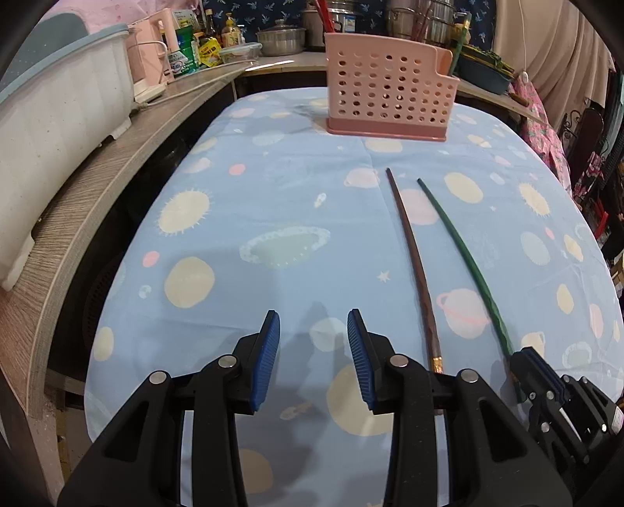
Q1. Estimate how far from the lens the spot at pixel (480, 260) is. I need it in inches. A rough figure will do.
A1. 7 in

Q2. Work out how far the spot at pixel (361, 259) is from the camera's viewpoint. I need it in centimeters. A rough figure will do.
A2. 19 cm

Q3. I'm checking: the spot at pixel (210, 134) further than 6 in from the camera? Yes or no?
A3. yes

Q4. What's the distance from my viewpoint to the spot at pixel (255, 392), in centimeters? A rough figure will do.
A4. 7 cm

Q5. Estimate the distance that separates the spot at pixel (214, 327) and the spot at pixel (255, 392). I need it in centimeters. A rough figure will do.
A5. 11 cm

